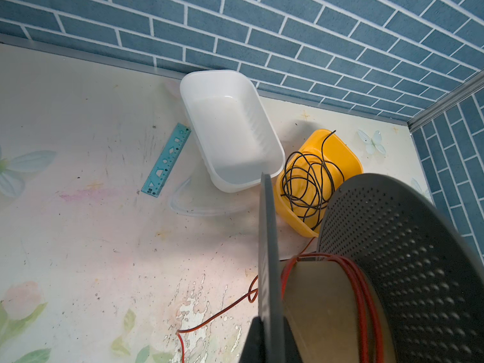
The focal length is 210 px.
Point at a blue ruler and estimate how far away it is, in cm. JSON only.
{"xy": [162, 169], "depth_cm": 42.1}
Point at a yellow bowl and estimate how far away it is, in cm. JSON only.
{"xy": [339, 154], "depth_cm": 56.6}
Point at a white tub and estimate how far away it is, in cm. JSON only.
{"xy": [241, 149], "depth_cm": 49.9}
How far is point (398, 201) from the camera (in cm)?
10.3
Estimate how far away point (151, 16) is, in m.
0.407
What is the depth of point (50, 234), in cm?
33.2
